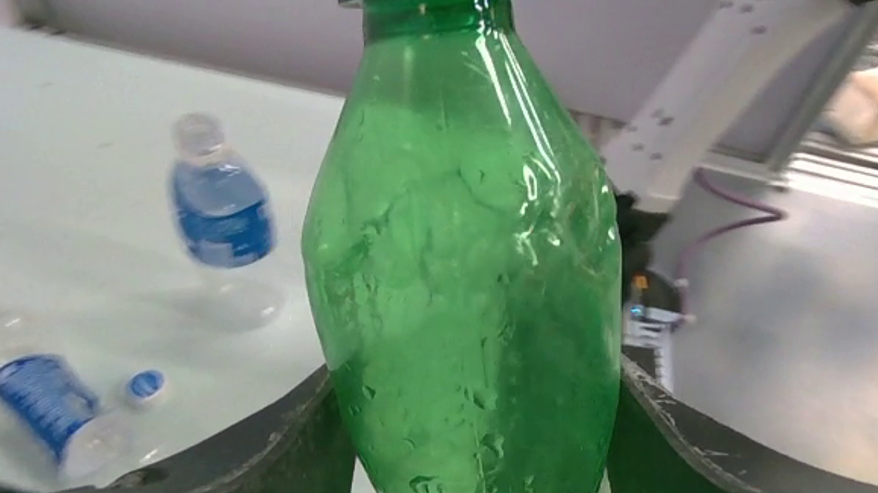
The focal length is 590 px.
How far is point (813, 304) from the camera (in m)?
0.66
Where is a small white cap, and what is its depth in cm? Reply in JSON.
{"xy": [146, 387], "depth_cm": 46.7}
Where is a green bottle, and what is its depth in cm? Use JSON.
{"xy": [463, 249], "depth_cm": 9.7}
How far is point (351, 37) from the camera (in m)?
0.76
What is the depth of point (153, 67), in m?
0.74
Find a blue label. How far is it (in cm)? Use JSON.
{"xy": [41, 390], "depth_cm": 40.3}
